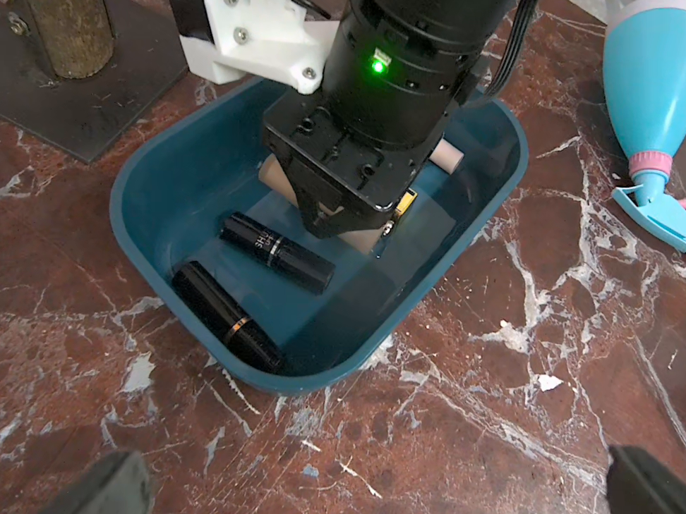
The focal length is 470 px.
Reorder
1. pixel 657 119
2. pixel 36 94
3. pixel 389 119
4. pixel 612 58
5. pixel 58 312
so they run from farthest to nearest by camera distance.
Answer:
pixel 612 58 > pixel 657 119 > pixel 36 94 > pixel 58 312 > pixel 389 119

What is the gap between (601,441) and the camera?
0.975 feet

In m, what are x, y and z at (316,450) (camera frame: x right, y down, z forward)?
(-0.013, 0.098, 0.275)

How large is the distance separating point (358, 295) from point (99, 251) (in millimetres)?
164

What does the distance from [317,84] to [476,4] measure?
0.270 feet

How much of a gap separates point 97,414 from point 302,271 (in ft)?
0.422

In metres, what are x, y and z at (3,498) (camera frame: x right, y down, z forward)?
(-0.160, 0.105, 0.249)

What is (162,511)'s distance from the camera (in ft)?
0.835

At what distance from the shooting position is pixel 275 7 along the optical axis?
0.706 feet

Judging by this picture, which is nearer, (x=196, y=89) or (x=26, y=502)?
(x=26, y=502)

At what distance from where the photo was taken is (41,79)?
0.353m

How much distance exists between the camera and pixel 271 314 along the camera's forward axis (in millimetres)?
302

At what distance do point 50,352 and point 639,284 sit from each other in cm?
39.5

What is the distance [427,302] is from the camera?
32.3cm

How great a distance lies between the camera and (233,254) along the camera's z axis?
315mm

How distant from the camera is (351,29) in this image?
17.3 cm

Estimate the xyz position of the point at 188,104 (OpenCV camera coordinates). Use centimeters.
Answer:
(-12.0, -11.3, 36.8)

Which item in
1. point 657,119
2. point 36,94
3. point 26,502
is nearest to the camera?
point 26,502

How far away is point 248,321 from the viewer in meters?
0.279

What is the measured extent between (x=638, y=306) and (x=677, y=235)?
0.238ft

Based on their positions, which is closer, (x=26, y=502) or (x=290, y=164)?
(x=290, y=164)

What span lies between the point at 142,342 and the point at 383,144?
0.595 ft
